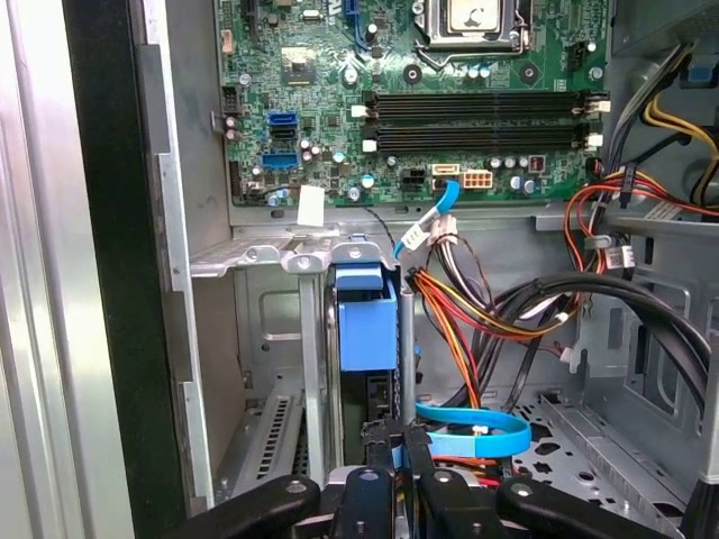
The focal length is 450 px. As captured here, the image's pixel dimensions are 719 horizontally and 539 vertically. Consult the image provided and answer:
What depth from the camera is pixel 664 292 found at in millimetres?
243

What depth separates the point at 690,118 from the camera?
0.304 m

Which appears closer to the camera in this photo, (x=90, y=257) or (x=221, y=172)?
(x=221, y=172)

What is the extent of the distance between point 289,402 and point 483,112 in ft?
0.767

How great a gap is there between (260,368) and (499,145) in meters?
0.229

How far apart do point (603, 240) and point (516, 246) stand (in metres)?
0.059

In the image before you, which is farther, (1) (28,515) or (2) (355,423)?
(1) (28,515)

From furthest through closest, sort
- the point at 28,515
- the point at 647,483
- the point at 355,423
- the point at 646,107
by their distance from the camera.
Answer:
the point at 28,515, the point at 646,107, the point at 647,483, the point at 355,423

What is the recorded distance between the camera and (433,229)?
30.2 centimetres

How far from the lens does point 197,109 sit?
24.2 centimetres

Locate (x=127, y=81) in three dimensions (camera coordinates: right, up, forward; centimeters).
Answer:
(-6.9, 5.8, 13.2)

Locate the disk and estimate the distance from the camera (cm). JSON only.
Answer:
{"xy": [367, 325], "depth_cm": 16.5}

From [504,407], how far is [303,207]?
19.6 cm

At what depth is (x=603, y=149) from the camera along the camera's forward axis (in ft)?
0.982

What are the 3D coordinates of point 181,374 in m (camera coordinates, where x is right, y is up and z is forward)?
(-0.062, -0.035, 0.153)

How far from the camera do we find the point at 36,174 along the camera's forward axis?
304 millimetres

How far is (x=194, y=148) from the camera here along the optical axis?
237 mm

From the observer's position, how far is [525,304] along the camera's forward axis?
0.271 m
